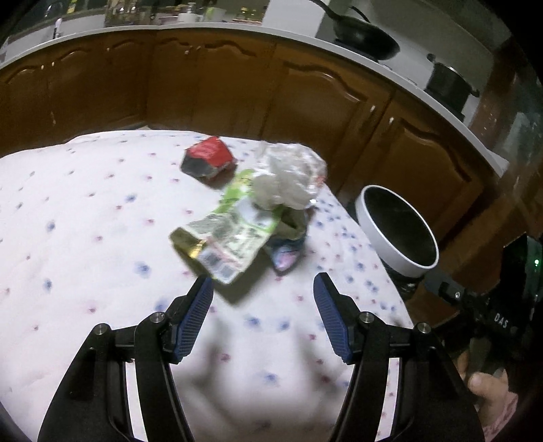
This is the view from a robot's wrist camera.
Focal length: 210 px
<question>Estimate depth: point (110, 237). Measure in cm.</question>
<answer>17.3 cm</answer>
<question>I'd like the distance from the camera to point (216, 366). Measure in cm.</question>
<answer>13.1 cm</answer>
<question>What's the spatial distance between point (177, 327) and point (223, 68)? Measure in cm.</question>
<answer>98.8 cm</answer>
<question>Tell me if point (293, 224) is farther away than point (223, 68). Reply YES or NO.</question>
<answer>NO</answer>
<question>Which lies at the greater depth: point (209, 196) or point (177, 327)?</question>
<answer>point (209, 196)</answer>
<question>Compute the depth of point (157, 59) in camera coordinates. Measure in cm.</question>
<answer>86.9 cm</answer>
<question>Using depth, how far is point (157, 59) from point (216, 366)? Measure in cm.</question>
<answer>147.1 cm</answer>
